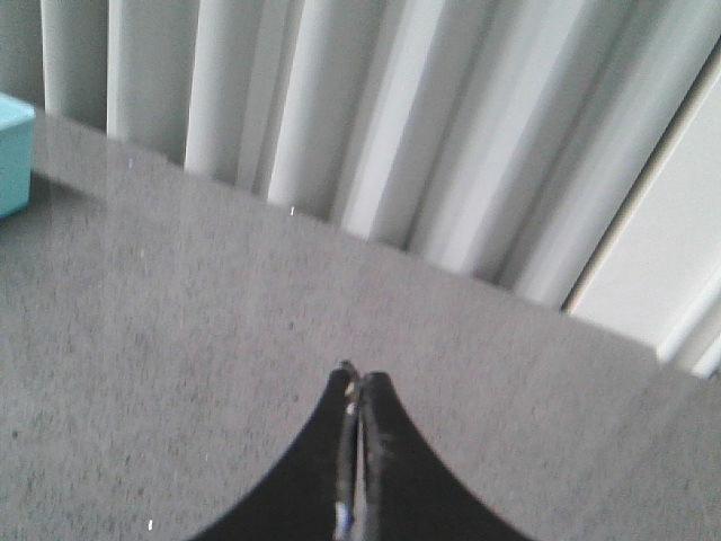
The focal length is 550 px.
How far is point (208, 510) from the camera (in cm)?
37.7
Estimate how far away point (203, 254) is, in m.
0.606
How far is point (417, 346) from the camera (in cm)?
57.2
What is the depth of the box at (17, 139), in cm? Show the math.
Actual size ~ 11.0 cm
Edge pixels: (17, 99), (17, 209)
Apparent size = 209 - 99 = 110 px
Depth = focal length * actual size / apparent size = 550 * 11.0 / 110 = 55.0 cm
